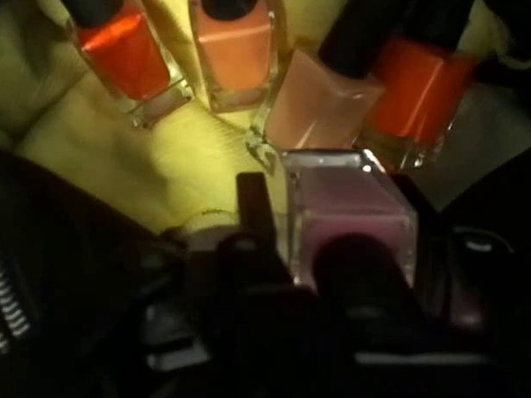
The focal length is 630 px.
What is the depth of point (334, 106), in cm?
20.0
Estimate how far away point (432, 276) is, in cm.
13.5
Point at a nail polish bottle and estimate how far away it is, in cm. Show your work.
Position in the image: (120, 46)
Endpoints: (72, 38), (139, 0)
Apparent size = sqrt((139 - 72)**2 + (38 - 0)**2) = 77 px
Physical size ~ 2.5 cm
Depth = focal length * physical size / apparent size = 630 * 2.5 / 77 = 20.5 cm
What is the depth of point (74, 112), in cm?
23.4
